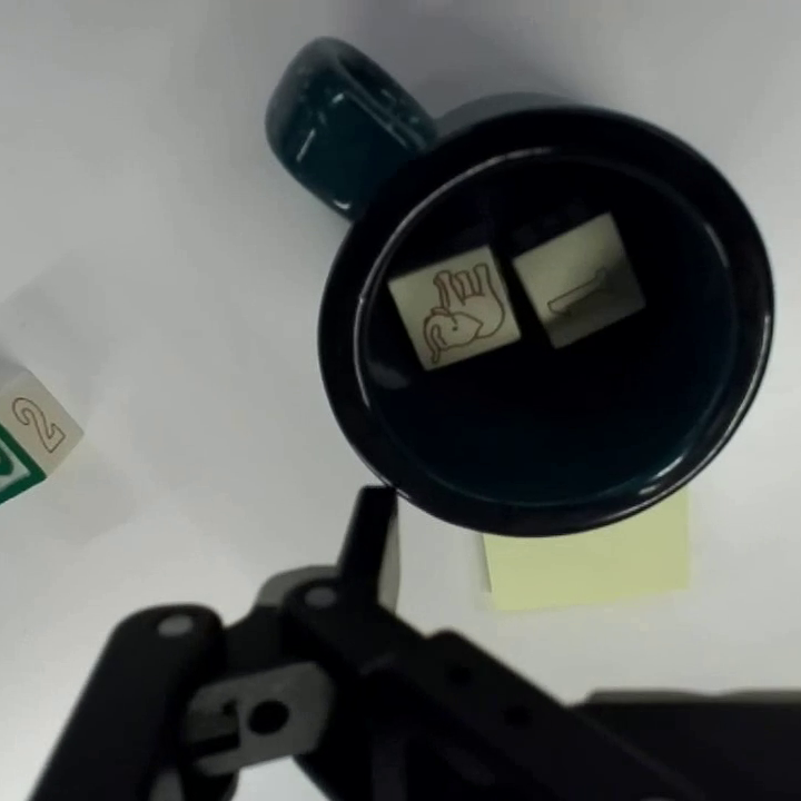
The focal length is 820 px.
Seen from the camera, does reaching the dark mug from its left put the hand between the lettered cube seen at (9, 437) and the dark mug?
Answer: yes
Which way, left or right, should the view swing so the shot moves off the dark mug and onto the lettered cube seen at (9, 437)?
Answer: left
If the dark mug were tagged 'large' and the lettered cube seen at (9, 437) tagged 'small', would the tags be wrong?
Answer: no
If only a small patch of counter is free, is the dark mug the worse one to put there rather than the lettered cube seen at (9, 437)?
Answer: yes
